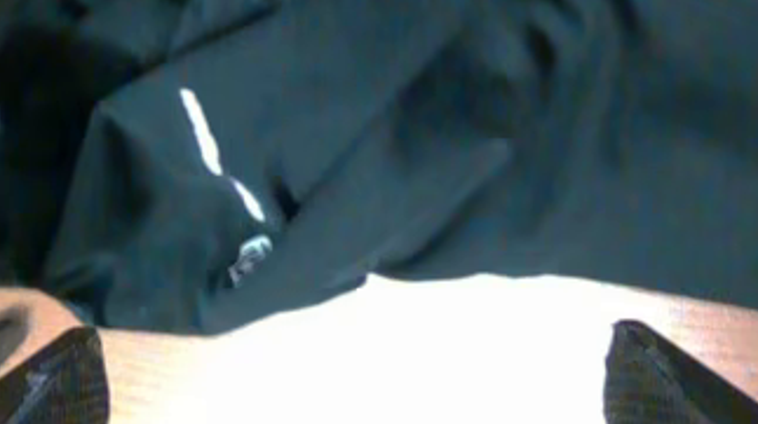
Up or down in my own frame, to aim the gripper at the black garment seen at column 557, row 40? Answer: Down
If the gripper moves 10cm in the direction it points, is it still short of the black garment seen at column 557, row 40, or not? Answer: Yes
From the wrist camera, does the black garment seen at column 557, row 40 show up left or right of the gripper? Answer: Right
